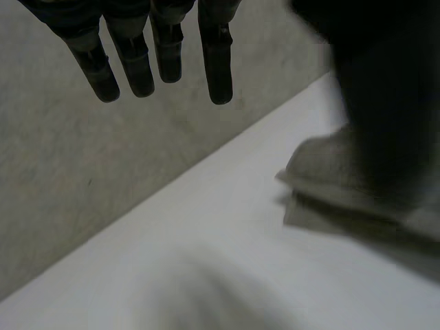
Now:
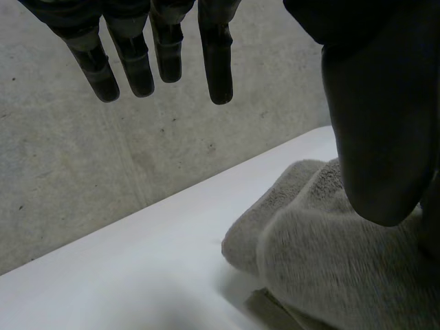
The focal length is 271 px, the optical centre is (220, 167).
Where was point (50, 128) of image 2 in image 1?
[97, 107]
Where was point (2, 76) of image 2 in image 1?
[47, 65]
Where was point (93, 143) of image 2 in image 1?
[136, 114]
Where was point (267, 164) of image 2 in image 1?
[297, 109]
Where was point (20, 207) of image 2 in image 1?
[89, 182]
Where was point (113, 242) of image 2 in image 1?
[175, 198]
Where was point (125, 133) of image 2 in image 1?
[162, 100]
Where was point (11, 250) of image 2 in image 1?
[90, 219]
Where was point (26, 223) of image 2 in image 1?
[96, 194]
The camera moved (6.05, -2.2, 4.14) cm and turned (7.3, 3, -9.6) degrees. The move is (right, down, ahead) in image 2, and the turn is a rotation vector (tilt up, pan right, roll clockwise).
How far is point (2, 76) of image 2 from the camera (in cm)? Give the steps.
Same point in image 1: (47, 65)
Lens distortion: small
Without the rotation = (47, 65) rotated by (-7.3, -3, 9.6) degrees = (52, 72)
Shift in x = 52 - 2 = 50 px
Pixels from centre = 52 - 220 = -168 px
Depth = (focal length · move right - pixels from centre · move ahead) / shift = (271 · 6.05 - (-168) · 4.14) / 50 = (1639.55 - (-695.52)) / 50 = 2335.07 / 50 = 46.7 cm
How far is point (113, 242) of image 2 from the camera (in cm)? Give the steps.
Same point in image 1: (175, 198)
Lens distortion: small
Without the rotation = (175, 198) rotated by (-7.3, -3, 9.6) degrees = (152, 225)
Shift in x = 152 - 113 = 39 px
Pixels from centre = 152 - 220 = -68 px
Depth = (focal length · move right - pixels from centre · move ahead) / shift = (271 · 6.05 - (-68) · 4.14) / 39 = (1639.55 - (-281.52)) / 39 = 1921.07 / 39 = 49.3 cm
